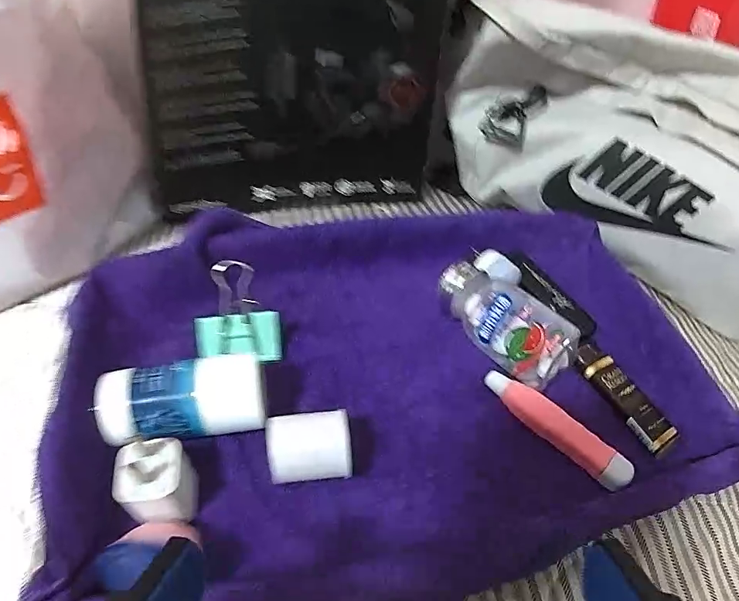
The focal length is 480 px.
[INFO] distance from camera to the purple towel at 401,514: 187 mm
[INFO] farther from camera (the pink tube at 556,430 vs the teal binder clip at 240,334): the teal binder clip
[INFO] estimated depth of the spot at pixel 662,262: 304 mm
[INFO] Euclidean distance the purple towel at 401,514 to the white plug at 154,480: 106 mm
